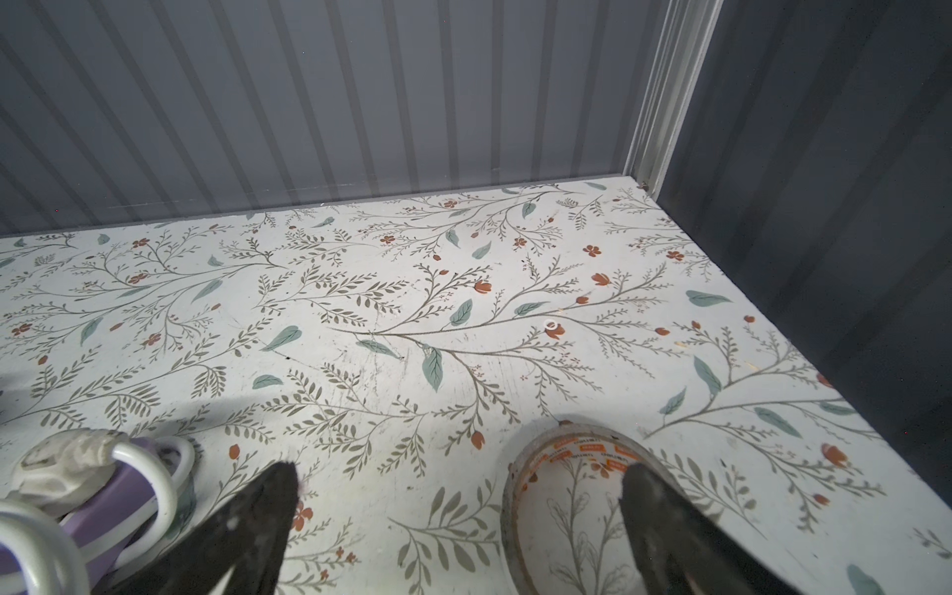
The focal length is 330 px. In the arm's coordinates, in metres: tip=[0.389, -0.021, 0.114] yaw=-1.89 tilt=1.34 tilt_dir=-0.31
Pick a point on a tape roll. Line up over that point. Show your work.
Tape roll: pixel (582, 438)
Spot straight below the gripper: (472, 578)
Offset right in the picture ~ 0.062 m
Offset up in the picture ~ 0.052 m
Picture right, in the arm's axes = (cos(yaw), sin(yaw)) = (cos(-1.89), sin(-1.89)) = (-0.314, -0.949)
Picture up, in the arm's axes = (-sin(yaw), cos(yaw)) = (0.949, -0.314)
Move = offset right * picture right + offset up * picture up = 0.062 * (-0.314, -0.949) + 0.052 * (0.949, -0.314) = (0.030, -0.075) m
Target = tip + move = (0.389, -0.021) + (0.030, -0.075) = (0.419, -0.096) m
Distance to move = sqrt(0.030**2 + (-0.075)**2) = 0.081 m
Lined up already (within 0.02 m)? 0.081 >= 0.02, so no
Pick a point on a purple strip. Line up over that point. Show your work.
Purple strip: pixel (118, 510)
Spot straight below the gripper: (472, 578)
Offset right in the picture ~ -0.169 m
Offset up in the picture ~ 0.019 m
Picture right, in the arm's axes = (cos(yaw), sin(yaw)) = (cos(-1.89), sin(-1.89)) = (-0.314, -0.949)
Picture up, in the arm's axes = (-sin(yaw), cos(yaw)) = (0.949, -0.314)
Move = offset right * picture right + offset up * picture up = -0.169 * (-0.314, -0.949) + 0.019 * (0.949, -0.314) = (0.071, 0.154) m
Target = tip + move = (0.389, -0.021) + (0.071, 0.154) = (0.460, 0.133) m
Distance to move = sqrt(0.071**2 + 0.154**2) = 0.170 m
Lined up already (within 0.02 m)? 0.170 >= 0.02, so no
